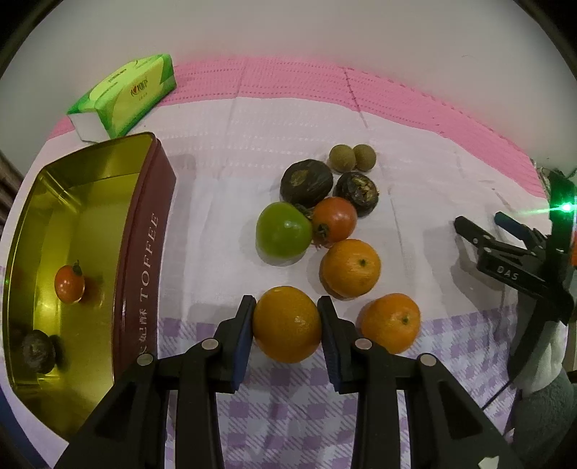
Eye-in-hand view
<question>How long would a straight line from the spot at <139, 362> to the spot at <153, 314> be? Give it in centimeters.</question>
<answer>7.8</answer>
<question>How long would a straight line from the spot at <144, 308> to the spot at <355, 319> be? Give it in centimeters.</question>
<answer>14.2</answer>
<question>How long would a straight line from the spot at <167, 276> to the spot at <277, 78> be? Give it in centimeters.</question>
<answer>29.2</answer>
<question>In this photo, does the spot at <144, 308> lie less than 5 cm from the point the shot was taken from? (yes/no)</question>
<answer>no</answer>
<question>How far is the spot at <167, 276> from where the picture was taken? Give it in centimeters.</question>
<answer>14.4</answer>
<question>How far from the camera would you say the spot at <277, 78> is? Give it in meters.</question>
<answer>0.252</answer>
